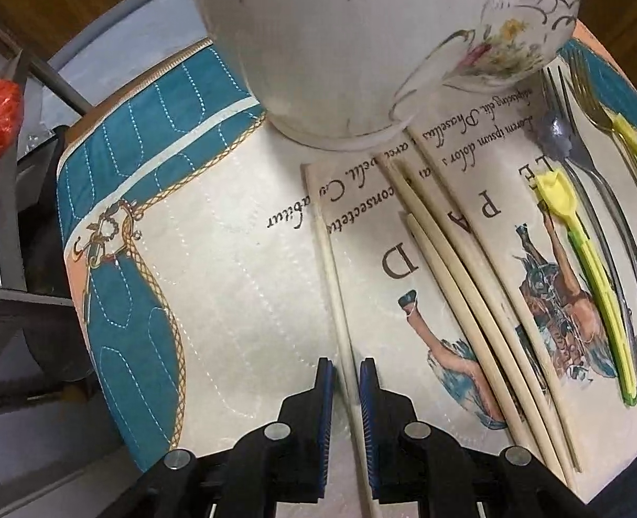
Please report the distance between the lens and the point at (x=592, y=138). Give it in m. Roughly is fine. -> 0.14 m
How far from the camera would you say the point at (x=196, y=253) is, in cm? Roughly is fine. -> 14 cm
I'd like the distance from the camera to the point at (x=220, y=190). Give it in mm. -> 140 mm
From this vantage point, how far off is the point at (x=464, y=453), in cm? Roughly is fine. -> 6 cm
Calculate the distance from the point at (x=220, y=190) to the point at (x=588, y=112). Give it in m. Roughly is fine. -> 0.23 m
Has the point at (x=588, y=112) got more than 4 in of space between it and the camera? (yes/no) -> yes
